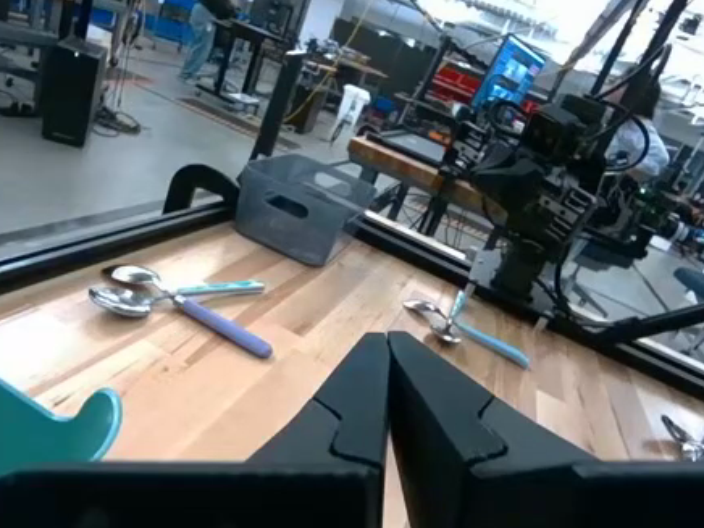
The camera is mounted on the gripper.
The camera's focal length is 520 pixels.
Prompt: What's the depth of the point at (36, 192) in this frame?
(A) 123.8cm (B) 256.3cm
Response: (B)

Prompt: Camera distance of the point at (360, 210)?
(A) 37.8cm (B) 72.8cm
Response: (B)

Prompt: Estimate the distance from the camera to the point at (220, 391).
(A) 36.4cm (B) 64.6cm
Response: (A)

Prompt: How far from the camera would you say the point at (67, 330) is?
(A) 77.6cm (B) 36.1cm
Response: (B)

